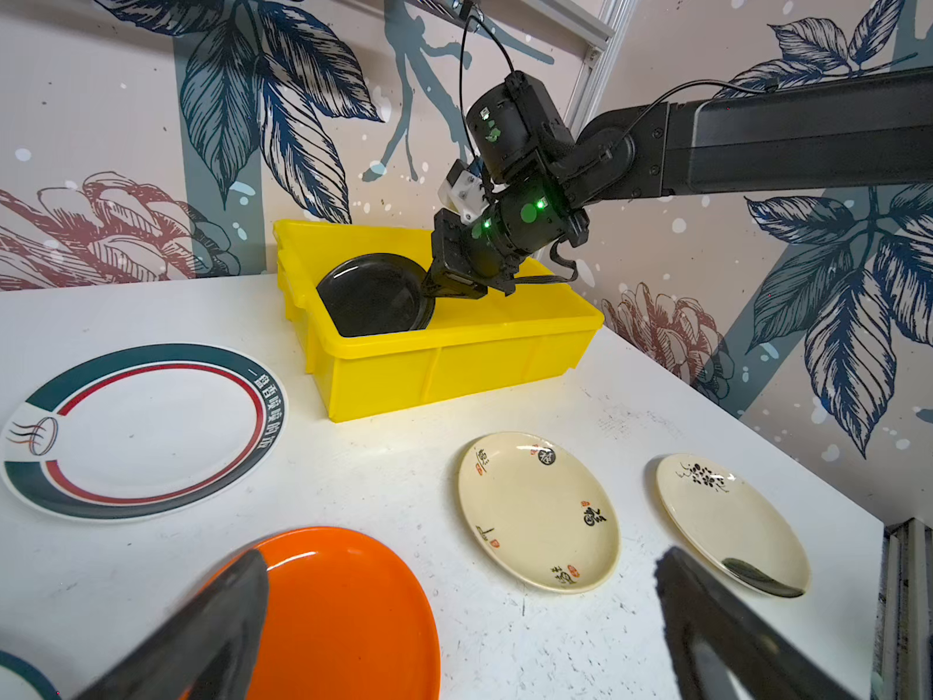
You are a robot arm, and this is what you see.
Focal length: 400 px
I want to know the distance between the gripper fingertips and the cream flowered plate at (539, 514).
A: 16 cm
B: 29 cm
B
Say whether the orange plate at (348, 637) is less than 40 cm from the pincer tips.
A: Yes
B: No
A
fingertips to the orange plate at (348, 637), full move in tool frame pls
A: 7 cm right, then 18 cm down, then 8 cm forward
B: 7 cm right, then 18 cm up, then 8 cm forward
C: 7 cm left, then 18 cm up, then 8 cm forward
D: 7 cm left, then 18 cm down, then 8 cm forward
D
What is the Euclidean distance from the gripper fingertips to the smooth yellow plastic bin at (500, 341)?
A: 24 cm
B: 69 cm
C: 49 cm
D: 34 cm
D
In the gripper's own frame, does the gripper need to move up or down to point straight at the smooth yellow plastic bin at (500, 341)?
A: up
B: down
B
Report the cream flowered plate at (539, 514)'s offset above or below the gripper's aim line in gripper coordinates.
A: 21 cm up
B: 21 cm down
B
